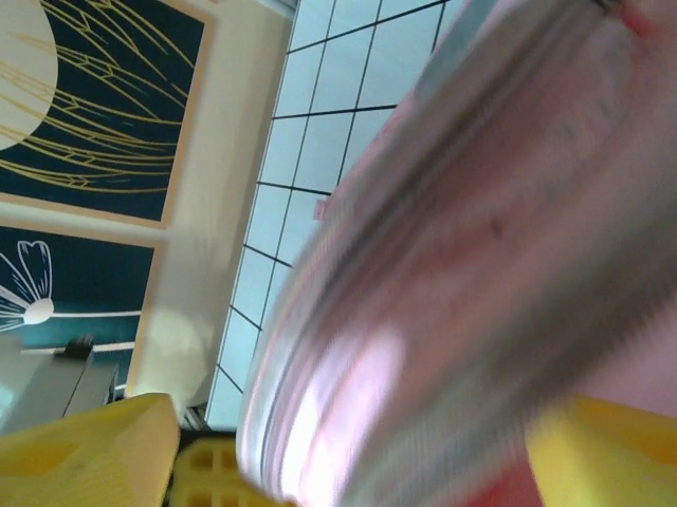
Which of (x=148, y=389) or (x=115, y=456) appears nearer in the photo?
(x=115, y=456)

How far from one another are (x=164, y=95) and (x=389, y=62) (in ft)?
1.151

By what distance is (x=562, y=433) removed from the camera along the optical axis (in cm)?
7.7

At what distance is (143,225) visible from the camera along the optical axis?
0.633 m

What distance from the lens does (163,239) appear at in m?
0.655

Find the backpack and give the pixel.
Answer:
(475, 231)

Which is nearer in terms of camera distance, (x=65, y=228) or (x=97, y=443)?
(x=97, y=443)

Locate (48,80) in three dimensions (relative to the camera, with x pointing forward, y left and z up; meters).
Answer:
(0.527, 0.370, 0.226)

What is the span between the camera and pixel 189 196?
0.663m

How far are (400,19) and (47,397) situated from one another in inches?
17.95

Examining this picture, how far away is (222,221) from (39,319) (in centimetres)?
29.6

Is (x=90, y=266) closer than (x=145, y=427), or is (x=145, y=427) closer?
(x=145, y=427)

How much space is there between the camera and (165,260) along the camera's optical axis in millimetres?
665

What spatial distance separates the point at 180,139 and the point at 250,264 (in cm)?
21.9

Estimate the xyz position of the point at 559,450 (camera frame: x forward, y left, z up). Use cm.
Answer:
(7.8, -4.2, -3.6)

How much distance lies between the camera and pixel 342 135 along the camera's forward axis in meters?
0.492

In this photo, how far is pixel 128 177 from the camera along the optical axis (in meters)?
0.606

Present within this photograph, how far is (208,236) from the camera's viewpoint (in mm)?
696
